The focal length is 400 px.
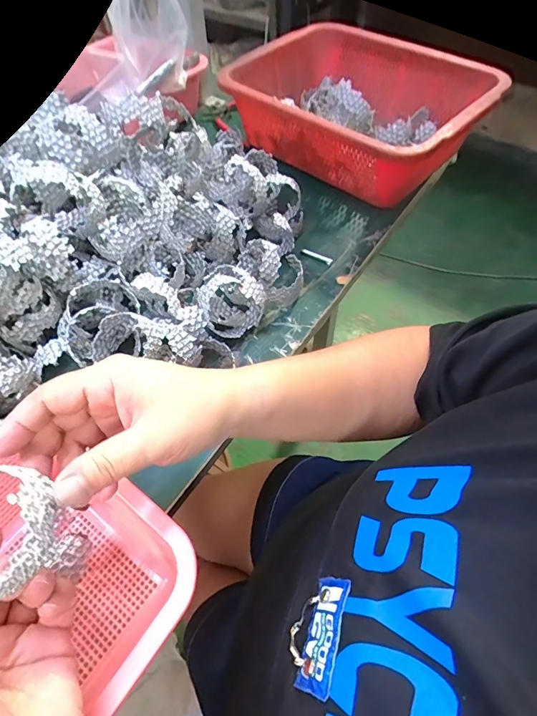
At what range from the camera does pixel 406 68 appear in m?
0.552

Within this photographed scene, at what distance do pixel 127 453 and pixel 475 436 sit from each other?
0.182 m

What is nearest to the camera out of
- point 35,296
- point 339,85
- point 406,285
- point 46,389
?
point 46,389

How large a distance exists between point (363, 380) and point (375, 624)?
0.158m

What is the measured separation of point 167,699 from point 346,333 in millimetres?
1015

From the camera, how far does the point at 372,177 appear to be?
48.3 centimetres

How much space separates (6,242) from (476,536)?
15.15 inches

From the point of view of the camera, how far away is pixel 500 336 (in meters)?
0.248

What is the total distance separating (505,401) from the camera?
21.7 centimetres

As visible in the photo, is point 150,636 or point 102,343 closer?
point 150,636

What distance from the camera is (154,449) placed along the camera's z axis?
8.18 inches

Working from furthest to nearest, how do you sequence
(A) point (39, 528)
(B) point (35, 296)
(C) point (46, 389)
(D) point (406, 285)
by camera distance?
(D) point (406, 285) → (B) point (35, 296) → (C) point (46, 389) → (A) point (39, 528)

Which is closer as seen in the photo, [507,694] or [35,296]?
[507,694]

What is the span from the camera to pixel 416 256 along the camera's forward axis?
1495 millimetres

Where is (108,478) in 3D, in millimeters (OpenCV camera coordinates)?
(-81, 61, 201)

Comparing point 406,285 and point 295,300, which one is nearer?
point 295,300

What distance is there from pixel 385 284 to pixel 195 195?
1.135 m

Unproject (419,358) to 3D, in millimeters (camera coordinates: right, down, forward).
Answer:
(119, 0, 314)

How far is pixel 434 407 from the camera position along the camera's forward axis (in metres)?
0.288

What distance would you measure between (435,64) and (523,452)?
51.2 cm

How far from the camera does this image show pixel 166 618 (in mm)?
235

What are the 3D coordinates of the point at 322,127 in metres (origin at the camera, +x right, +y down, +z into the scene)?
(0.064, -0.272, 0.469)

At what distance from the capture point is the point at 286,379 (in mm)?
271
